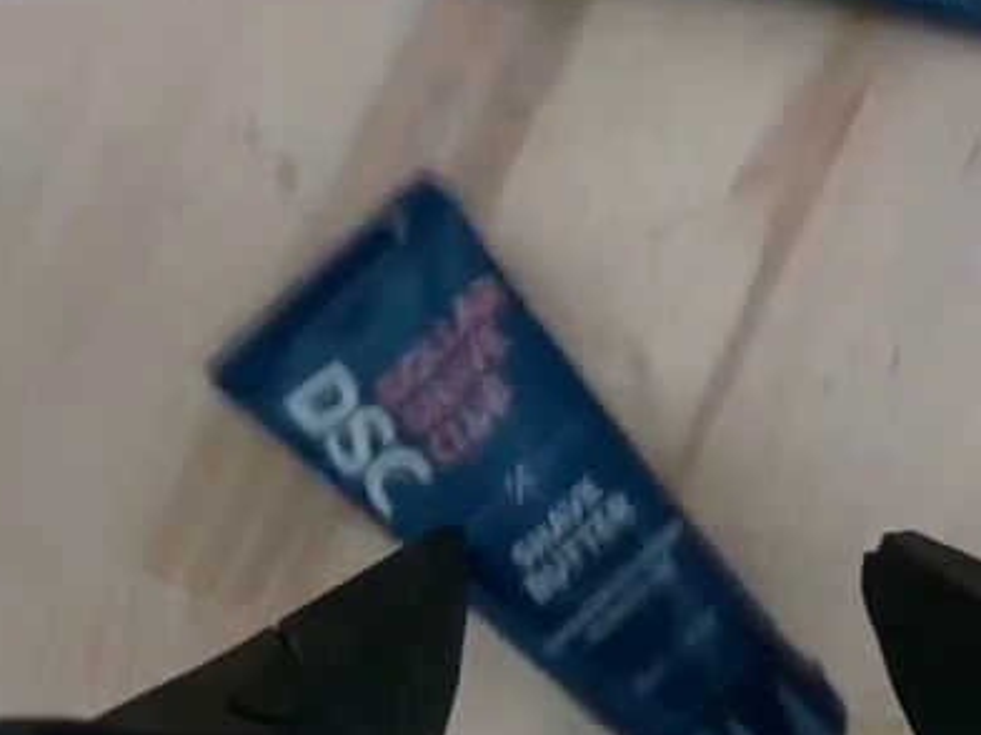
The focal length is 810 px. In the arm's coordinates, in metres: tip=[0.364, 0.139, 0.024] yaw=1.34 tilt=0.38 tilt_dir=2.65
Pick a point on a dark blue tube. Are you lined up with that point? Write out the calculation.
Dark blue tube: at (531, 528)
Going straight down, the gripper lands at: (660, 553)
Offset right in the picture ≈ -0.017 m
Offset up in the picture ≈ 0.003 m
Picture right, in the arm's axes = (cos(yaw), sin(yaw)) = (cos(1.34), sin(1.34)) = (0.229, 0.973)
Picture up, in the arm's axes = (-sin(yaw), cos(yaw)) = (-0.973, 0.229)
Move = offset right * picture right + offset up * picture up = -0.017 * (0.229, 0.973) + 0.003 * (-0.973, 0.229) = (-0.007, -0.016) m
Target = tip + move = (0.364, 0.139) + (-0.007, -0.016) = (0.357, 0.123) m
Distance to move = sqrt((-0.007)^2 + (-0.016)^2) = 0.017 m
Lined up (within 0.02 m)? 0.017 < 0.02, so yes
